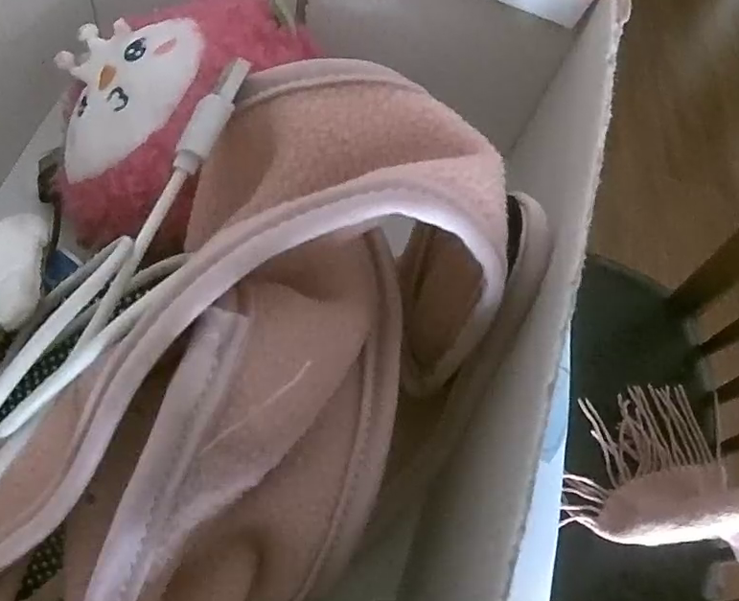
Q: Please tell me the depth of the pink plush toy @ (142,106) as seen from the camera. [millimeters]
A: Around 211 millimeters
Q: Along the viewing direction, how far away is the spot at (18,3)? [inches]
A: Around 9.4 inches
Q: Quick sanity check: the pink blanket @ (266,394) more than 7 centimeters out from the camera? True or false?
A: True
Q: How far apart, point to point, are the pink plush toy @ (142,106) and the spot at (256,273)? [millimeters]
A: Around 99 millimeters
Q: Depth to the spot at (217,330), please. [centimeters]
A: Around 13.4 centimeters
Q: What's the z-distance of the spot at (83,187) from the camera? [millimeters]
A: Around 218 millimeters
